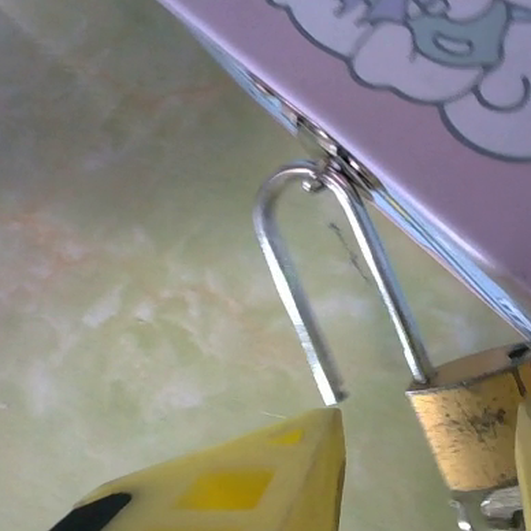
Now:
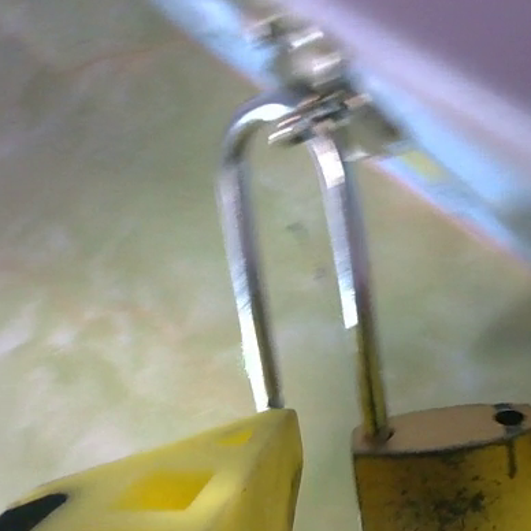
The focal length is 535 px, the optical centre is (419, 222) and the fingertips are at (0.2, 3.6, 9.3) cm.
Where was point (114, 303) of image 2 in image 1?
[185, 285]
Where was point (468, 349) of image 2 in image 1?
[465, 316]
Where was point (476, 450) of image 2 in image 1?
[490, 379]
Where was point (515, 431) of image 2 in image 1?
[517, 362]
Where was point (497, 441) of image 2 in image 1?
[505, 370]
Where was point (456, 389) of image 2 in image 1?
[459, 345]
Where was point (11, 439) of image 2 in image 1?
[104, 389]
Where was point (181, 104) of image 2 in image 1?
[239, 131]
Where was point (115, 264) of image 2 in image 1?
[186, 256]
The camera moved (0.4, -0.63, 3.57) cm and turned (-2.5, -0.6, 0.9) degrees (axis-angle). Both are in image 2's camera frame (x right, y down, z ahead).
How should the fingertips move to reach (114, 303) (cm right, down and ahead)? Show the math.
Same point in image 1: (185, 285)
Lens distortion: small
With the camera's turn undone = (185, 285) rotated by (2.5, 0.6, -0.9) degrees = (193, 265)
Shift in x = 193 - 114 = 79 px
Pixels from centre = 193 - 419 = -226 px
Depth = (focal length * move right - pixels from centre * move ahead) / shift = (535 * 0.4 - (-226) * 3.57) / 79 = (214 - (-806.82)) / 79 = 1020.82 / 79 = 12.9 cm
Right of the camera ≈ -7.5 cm
Down from the camera ≈ 2.0 cm
From the fingertips = (right, down, depth) - fingertips = (-7.5, 2.0, 12.9) - (0.2, 3.6, 9.3) = (-7.7, -1.6, 3.6) cm
If I closed now, would that point be between the fingertips? no
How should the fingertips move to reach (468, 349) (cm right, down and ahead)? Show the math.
Same point in image 1: (465, 316)
Lens distortion: small
With the camera's turn undone = (465, 316) rotated by (2.5, 0.6, -0.9) degrees = (472, 291)
Shift in y = 291 - 349 = -58 px
Pixels from centre = 291 - 222 = 69 px
Depth = (focal length * move down - pixels from centre * move ahead) / shift = (535 * (-0.63) - 69 * 3.57) / (-58) = (-337.05 - 246.33) / (-58) = -583.38 / (-58) = 10.1 cm
Right of the camera = (x - centre x) * depth / focal length = (468 - 419) * 10.1 / 535 = 0.9 cm
Down from the camera = (y - centre y) * depth / focal length = (349 - 222) * 10.1 / 535 = 2.4 cm
From the fingertips = (right, down, depth) - fingertips = (0.9, 2.4, 10.1) - (0.2, 3.6, 9.3) = (0.7, -1.2, 0.8) cm
If I closed now, would that point be between the fingertips? maybe
